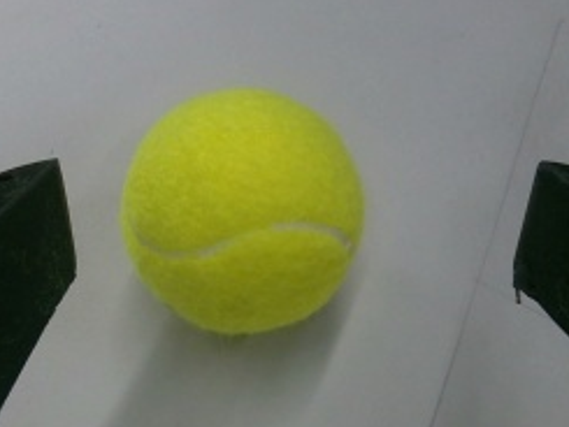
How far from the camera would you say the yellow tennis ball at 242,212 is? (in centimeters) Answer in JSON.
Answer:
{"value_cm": 11.1}
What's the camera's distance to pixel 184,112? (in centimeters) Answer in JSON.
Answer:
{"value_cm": 12.3}
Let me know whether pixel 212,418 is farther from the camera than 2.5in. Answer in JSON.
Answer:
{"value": true}
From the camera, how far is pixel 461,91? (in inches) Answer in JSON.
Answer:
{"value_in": 9.5}
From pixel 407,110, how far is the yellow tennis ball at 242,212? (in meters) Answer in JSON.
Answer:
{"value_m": 0.141}
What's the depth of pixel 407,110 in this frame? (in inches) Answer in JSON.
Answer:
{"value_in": 9.0}
